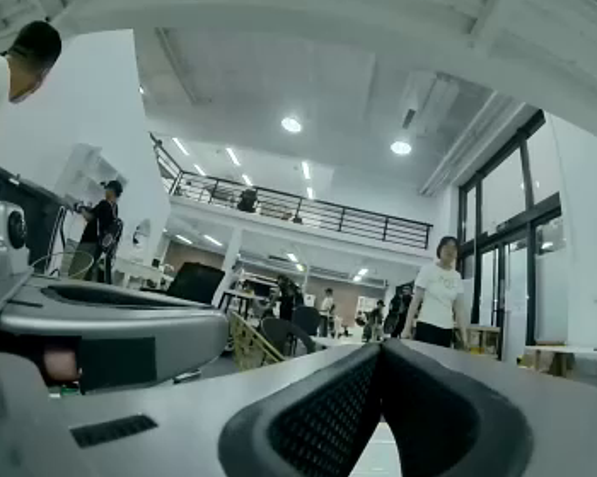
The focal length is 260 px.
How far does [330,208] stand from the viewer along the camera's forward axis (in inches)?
255.95

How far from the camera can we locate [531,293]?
8.064 feet

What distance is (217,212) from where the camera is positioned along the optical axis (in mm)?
6814

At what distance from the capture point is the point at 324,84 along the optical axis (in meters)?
4.82

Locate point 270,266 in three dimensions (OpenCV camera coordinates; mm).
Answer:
(-730, 722, 6923)

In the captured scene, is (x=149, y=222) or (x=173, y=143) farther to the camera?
(x=173, y=143)

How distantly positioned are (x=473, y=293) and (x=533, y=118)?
3.29 m

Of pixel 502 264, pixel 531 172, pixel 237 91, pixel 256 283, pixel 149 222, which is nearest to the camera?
pixel 531 172

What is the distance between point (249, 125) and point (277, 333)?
6004 mm

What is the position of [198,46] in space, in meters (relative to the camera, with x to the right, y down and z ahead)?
(-2.410, -3.946, 4.882)

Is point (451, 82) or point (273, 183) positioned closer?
point (451, 82)

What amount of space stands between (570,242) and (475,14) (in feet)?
8.17

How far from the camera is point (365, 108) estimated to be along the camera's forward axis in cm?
502.1

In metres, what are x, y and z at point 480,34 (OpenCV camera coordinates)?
(0.881, -1.106, 0.889)

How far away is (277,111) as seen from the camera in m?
6.04

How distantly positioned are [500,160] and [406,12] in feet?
13.04

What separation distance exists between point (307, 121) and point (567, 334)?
6440 millimetres

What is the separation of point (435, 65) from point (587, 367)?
2.84m

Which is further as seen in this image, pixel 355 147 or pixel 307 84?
pixel 355 147

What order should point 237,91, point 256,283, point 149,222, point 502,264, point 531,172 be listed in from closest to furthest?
point 531,172 → point 502,264 → point 149,222 → point 237,91 → point 256,283

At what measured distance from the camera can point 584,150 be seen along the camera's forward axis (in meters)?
1.53

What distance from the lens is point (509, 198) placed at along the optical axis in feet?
10.57

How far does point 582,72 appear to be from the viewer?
78.9 cm
